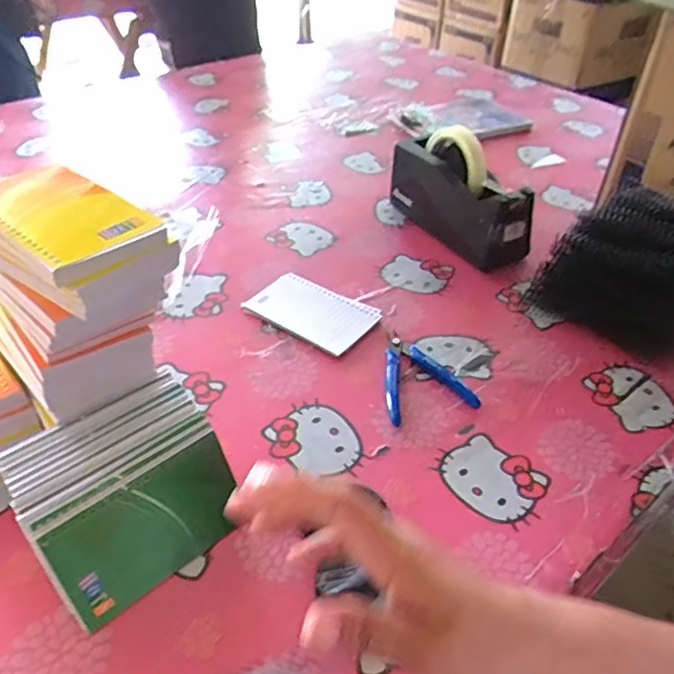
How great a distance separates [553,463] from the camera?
508 millimetres

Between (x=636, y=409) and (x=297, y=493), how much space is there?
0.419m

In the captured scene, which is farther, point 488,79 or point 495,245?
point 488,79

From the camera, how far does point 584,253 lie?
0.636 m

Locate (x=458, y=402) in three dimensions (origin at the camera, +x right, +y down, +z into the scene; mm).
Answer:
(114, 62, 557)

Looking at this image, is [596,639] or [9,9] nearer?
[596,639]

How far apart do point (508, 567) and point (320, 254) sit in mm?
436

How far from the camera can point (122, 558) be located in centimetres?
40.0

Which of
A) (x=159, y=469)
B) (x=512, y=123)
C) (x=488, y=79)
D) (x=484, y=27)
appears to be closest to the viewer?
(x=159, y=469)

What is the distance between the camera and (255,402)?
553mm

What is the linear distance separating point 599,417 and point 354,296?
281 millimetres

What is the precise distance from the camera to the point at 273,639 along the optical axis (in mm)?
392

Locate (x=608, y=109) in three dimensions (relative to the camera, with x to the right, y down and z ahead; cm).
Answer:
(53.0, -44.4, 115.9)

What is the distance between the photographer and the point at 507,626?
0.840ft

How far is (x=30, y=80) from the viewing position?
1617mm

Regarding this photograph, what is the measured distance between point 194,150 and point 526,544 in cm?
81.8

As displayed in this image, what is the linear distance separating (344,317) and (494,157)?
0.556m

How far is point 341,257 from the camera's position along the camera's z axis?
736 millimetres

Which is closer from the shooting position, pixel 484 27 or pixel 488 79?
pixel 488 79

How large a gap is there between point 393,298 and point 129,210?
0.338 m

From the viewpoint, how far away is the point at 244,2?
1806 mm

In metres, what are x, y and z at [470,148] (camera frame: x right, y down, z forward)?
(0.158, -0.222, 0.700)

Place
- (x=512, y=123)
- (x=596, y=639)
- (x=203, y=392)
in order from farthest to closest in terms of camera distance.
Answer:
1. (x=512, y=123)
2. (x=203, y=392)
3. (x=596, y=639)
